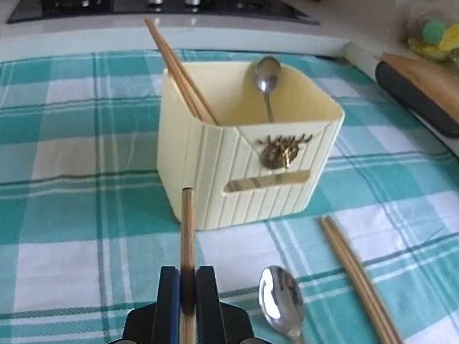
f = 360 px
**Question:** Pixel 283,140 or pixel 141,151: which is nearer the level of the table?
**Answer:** Pixel 141,151.

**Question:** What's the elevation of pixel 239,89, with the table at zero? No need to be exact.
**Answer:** Approx. 4 inches.

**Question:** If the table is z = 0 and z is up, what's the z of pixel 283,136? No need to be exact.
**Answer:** Approx. 4 inches.

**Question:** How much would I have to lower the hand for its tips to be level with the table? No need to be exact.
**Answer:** Approx. 6 inches.

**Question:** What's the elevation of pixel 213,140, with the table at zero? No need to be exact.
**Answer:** Approx. 4 inches.

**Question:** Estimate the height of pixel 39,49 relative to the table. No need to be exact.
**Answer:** Approx. 1 inch.

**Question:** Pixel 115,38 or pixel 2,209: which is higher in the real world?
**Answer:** Pixel 115,38.

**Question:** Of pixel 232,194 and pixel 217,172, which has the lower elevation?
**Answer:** Pixel 232,194.

